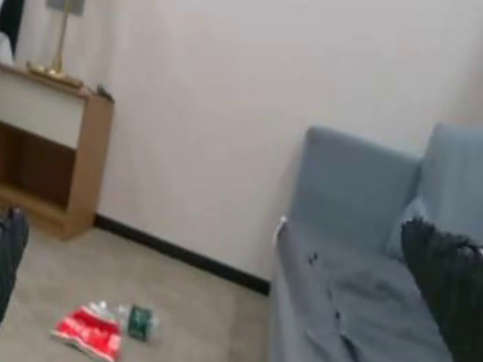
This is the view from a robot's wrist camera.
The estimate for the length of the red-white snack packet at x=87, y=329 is 15.9 centimetres.
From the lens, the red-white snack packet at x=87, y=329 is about 114.6 centimetres away.
